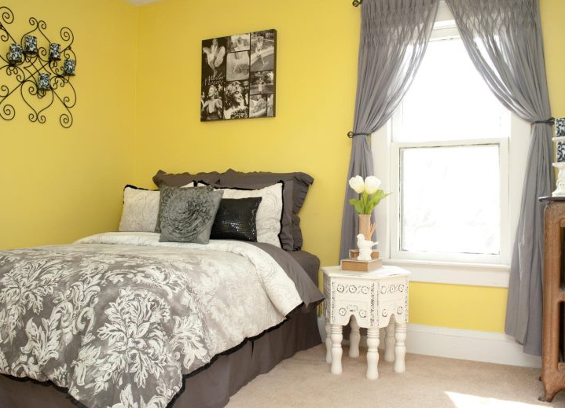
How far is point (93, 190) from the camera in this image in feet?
13.8

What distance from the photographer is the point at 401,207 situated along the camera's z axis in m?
3.56

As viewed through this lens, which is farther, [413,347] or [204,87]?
[204,87]

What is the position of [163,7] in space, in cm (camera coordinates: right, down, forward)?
(-104, -172, 446)

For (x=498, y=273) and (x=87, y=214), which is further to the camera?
(x=87, y=214)

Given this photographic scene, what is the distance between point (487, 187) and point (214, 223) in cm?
181

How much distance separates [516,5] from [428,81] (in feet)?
2.30

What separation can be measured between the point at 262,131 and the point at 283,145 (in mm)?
220

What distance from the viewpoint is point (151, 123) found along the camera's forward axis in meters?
4.52

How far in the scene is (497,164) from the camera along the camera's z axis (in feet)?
10.8

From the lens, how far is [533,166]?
9.96 ft

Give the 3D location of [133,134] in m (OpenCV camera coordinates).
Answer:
(-1.33, -0.63, 4.59)

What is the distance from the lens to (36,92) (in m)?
3.68

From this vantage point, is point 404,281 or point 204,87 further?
point 204,87

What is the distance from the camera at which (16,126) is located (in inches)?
140

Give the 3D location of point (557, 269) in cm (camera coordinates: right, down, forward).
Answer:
(138, 33, 252)

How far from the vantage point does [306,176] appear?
12.2 feet

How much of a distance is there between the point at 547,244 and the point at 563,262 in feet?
0.77

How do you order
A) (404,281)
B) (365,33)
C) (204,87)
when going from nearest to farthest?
(404,281) < (365,33) < (204,87)

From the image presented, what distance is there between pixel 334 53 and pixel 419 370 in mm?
2256

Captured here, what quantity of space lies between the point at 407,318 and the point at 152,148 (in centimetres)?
269

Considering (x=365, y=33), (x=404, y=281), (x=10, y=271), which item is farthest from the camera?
(x=365, y=33)

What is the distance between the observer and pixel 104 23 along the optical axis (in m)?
4.26
